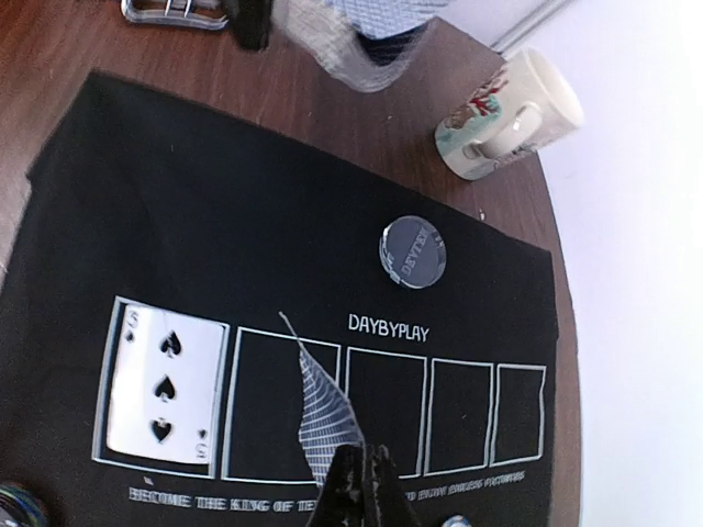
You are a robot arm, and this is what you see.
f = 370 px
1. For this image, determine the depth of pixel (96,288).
around 0.178 m
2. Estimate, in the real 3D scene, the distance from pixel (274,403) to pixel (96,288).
around 0.128 m
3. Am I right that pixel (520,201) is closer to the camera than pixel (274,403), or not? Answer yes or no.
no
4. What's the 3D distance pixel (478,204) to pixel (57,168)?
around 0.379 m
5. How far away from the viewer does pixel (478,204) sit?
around 0.385 m
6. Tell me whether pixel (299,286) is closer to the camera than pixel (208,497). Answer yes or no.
no
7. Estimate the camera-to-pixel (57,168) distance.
around 0.175 m
